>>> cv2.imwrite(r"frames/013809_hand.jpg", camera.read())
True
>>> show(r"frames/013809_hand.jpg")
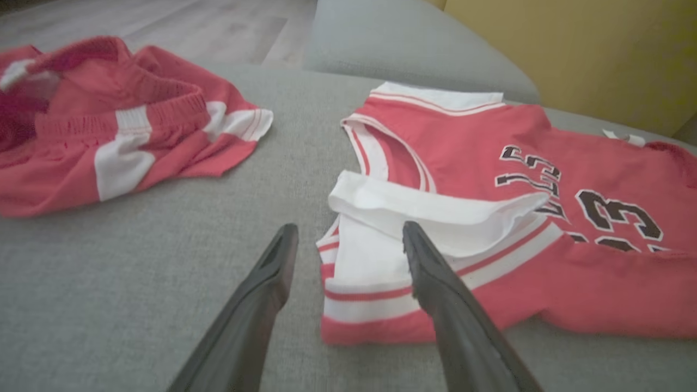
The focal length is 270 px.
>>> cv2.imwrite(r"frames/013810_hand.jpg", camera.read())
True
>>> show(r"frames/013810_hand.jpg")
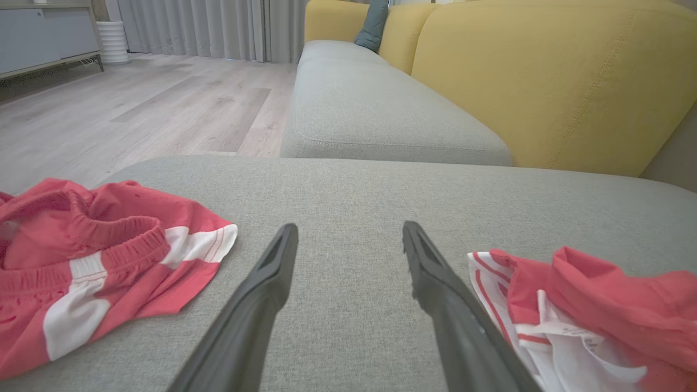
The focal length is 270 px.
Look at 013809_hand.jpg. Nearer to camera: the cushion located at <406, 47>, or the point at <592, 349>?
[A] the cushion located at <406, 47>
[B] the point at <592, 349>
B

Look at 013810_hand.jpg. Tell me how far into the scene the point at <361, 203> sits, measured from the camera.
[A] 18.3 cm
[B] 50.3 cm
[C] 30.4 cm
C

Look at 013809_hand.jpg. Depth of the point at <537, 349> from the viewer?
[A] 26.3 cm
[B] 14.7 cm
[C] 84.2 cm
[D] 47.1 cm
B

